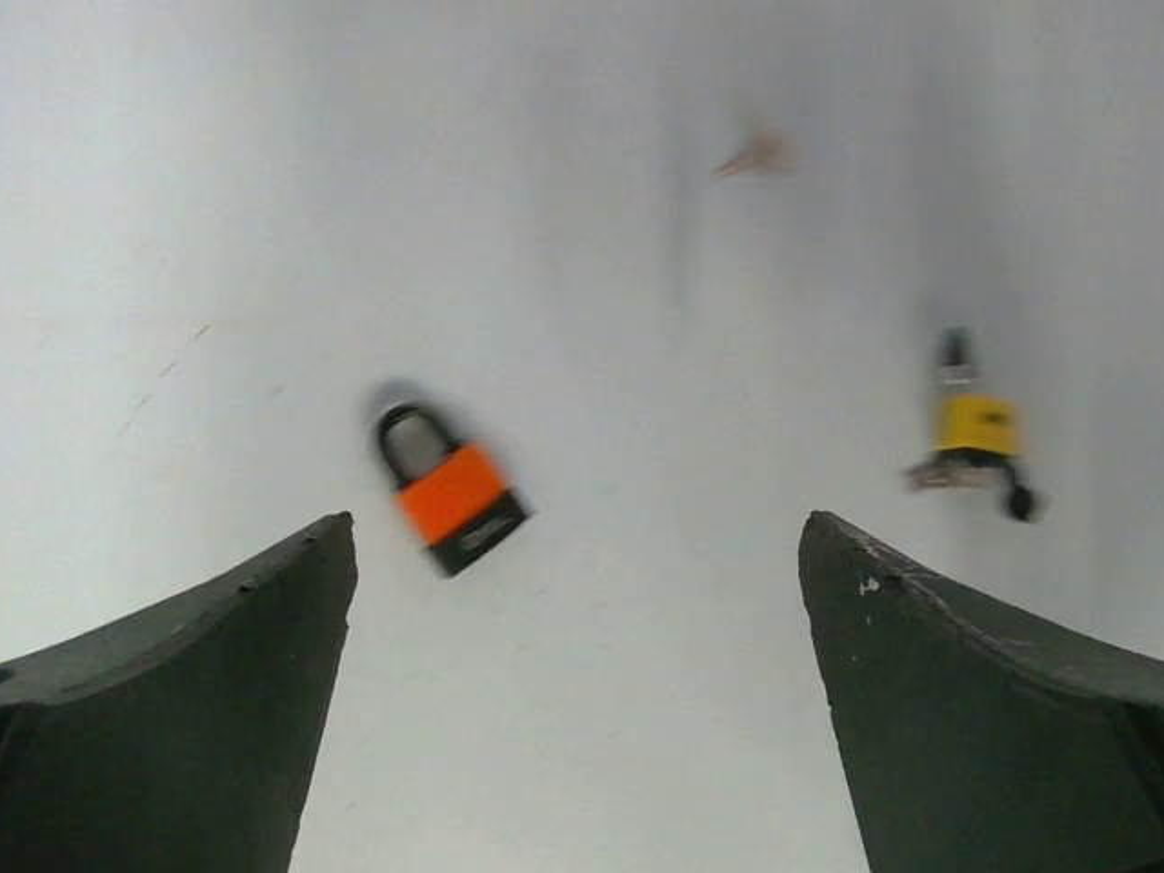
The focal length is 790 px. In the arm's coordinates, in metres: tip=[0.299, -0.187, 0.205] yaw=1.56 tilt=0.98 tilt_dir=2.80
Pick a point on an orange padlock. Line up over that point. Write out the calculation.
Orange padlock: pixel (462, 510)
Where the gripper would land: (373, 497)
Error right in the picture ≈ 0.033 m
Error up in the picture ≈ -0.005 m
Picture right, in the arm's axes = (cos(yaw), sin(yaw)) = (cos(1.56), sin(1.56)) = (0.011, 1.000)
Picture up, in the arm's axes = (-sin(yaw), cos(yaw)) = (-1.000, 0.011)
Move = error right × picture right + error up × picture up = 0.033 × (0.011, 1.000) + (-0.005) × (-1.000, 0.011) = (0.005, 0.033) m
New position = tip + move = (0.299, -0.187) + (0.005, 0.033) = (0.304, -0.154) m
Length of the move = √(0.005² + 0.033²) = 0.033 m
Lined up to begin with (within 0.02 m)? 0.033 ≥ 0.02, so no
